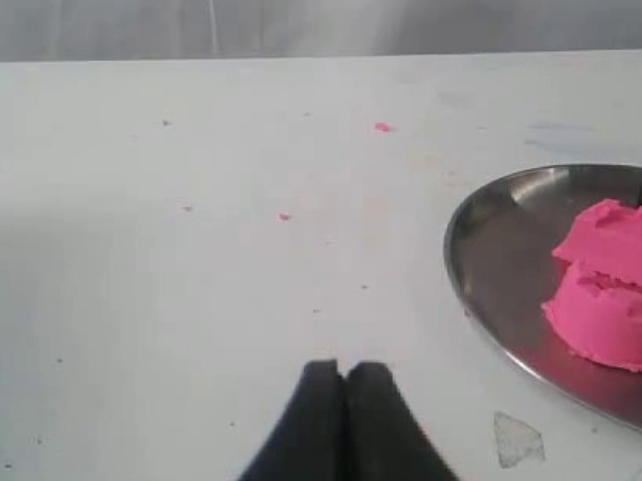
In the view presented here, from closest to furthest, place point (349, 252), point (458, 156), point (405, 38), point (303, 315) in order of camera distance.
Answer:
point (303, 315)
point (349, 252)
point (458, 156)
point (405, 38)

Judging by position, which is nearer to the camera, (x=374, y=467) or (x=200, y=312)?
(x=374, y=467)

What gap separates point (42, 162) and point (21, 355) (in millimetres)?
207

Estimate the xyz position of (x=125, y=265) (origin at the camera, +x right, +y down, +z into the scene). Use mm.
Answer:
(-111, 14, 439)

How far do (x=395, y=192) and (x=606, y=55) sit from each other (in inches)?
15.65

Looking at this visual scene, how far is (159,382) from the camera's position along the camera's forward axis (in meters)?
0.36

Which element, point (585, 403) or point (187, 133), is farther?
point (187, 133)

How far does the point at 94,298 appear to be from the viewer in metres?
0.41

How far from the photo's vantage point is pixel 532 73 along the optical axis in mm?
735

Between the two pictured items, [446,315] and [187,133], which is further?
[187,133]

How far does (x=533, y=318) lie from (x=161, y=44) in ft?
1.73

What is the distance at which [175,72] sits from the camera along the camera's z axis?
70.6 centimetres

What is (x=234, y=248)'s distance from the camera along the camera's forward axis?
0.46 meters

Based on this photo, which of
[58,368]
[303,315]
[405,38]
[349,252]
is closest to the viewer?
[58,368]

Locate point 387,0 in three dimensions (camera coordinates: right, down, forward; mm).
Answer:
(68, -246, 777)

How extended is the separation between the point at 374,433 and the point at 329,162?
1.549 ft

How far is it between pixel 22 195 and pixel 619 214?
0.37m

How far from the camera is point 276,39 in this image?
0.79 metres

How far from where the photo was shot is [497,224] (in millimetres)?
483

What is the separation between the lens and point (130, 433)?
0.33 m

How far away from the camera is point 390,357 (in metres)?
0.38

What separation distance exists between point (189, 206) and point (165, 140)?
0.335 ft

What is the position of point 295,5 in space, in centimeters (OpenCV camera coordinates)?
(-2.6, -23.9, 77.1)
